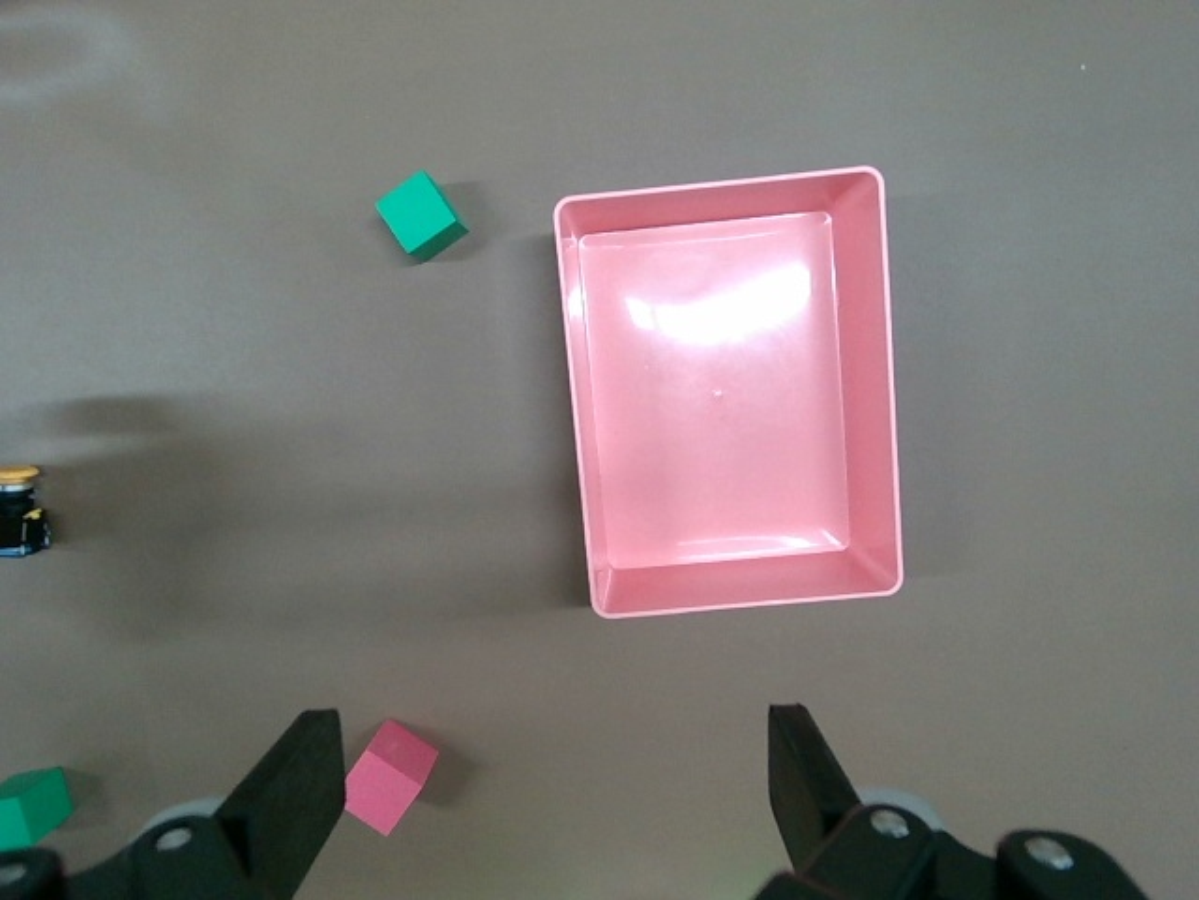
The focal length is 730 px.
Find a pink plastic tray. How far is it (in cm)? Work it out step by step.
Position in the image: (866, 375)
Opposite edges: (717, 183), (752, 606)
Size in pixels = sqrt((752 - 717)^2 + (606 - 183)^2) = 424 px
Physical size: about 32.7 cm
Distance = focal length * physical size / size in pixels = 730 * 32.7 / 424 = 56.3 cm
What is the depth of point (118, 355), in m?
0.658
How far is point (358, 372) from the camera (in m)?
0.652
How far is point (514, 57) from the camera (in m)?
0.614
